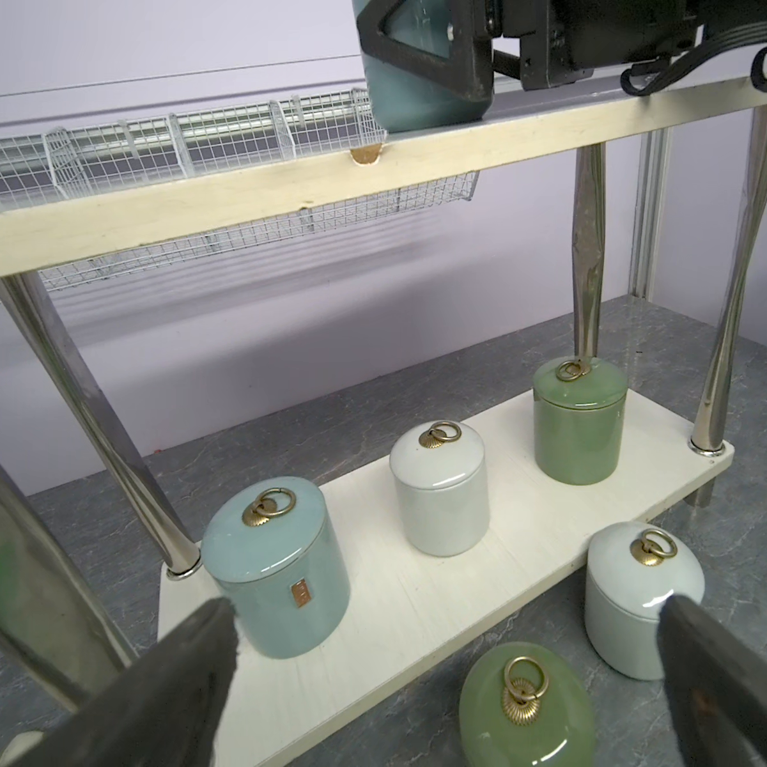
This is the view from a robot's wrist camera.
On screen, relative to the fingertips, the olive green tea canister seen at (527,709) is lower.
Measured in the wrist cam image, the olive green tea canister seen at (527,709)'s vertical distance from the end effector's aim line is 0.168 m down.
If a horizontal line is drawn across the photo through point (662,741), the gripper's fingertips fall above it.
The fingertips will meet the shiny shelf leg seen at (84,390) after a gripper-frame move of 0.233 m left, 0.046 m down and 0.188 m forward.
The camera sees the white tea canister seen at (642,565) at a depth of 0.294 m.
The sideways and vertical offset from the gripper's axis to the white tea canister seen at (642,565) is 0.140 m right and 0.151 m down.
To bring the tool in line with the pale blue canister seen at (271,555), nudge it left.
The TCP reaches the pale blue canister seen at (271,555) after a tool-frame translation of 0.101 m left, 0.122 m down and 0.128 m forward.
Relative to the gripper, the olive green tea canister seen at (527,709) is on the right.
